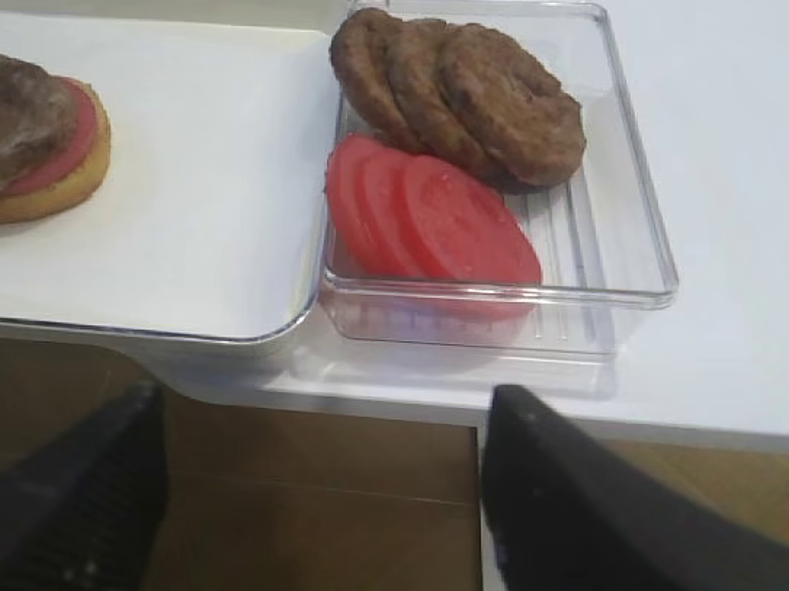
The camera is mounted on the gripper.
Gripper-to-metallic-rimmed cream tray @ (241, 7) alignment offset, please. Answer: left by 50 millimeters, up by 68 millimeters
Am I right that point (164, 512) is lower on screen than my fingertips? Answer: yes
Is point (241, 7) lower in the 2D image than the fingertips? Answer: no
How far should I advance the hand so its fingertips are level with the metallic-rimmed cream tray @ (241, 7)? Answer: 364 millimeters
